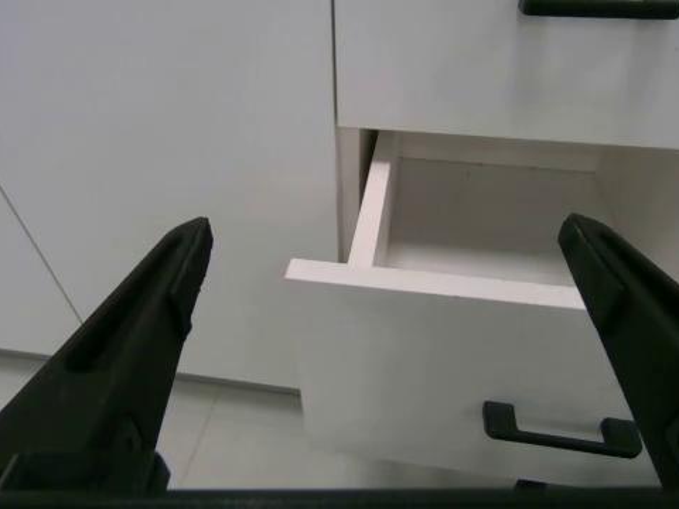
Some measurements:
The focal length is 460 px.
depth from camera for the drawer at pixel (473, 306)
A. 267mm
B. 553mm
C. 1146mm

A

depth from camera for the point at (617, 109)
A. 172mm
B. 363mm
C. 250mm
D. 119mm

B

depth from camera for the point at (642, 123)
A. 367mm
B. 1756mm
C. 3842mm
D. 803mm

A

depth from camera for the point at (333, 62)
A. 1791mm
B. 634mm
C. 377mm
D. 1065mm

C

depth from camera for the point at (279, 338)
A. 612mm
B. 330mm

A

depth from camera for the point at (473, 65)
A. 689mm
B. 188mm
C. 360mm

C

